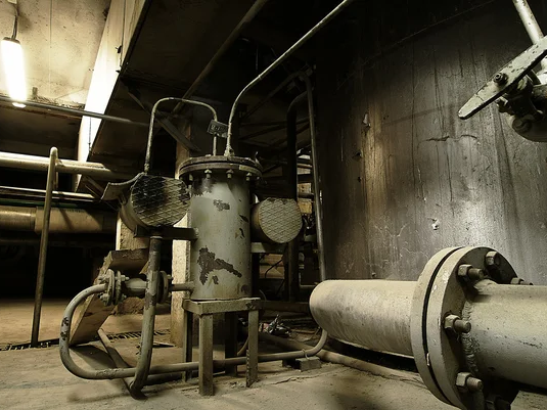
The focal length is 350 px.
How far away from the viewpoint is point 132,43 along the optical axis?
87.6 inches

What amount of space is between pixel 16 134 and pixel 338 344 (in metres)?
6.73

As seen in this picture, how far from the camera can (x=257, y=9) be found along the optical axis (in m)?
1.89

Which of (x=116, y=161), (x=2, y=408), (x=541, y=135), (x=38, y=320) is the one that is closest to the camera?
(x=541, y=135)

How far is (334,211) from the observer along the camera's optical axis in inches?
98.4

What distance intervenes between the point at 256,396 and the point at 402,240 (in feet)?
3.71

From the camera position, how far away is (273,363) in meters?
2.41

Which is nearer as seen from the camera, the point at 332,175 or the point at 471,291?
the point at 471,291

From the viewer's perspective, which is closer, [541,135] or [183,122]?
[541,135]

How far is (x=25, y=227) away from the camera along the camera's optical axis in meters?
5.69

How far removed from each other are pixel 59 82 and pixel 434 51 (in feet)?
17.6

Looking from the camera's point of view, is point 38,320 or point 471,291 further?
point 38,320

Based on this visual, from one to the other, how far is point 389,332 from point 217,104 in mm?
2791

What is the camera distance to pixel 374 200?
216cm

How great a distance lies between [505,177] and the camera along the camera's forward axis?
1.64 meters

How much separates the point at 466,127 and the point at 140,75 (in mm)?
2197

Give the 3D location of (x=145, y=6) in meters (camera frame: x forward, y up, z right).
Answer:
(1.94, 1.10, -0.71)

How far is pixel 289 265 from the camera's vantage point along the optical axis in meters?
3.50

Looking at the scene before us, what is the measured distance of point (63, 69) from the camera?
5.00 metres

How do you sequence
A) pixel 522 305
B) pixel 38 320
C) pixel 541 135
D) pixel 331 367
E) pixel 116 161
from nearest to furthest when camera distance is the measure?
1. pixel 522 305
2. pixel 541 135
3. pixel 331 367
4. pixel 38 320
5. pixel 116 161

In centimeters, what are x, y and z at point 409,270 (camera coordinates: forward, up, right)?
(192, -36, 74)

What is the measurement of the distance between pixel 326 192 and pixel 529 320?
77.4 inches

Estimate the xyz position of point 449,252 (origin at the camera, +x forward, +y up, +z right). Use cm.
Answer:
(86, -11, 43)
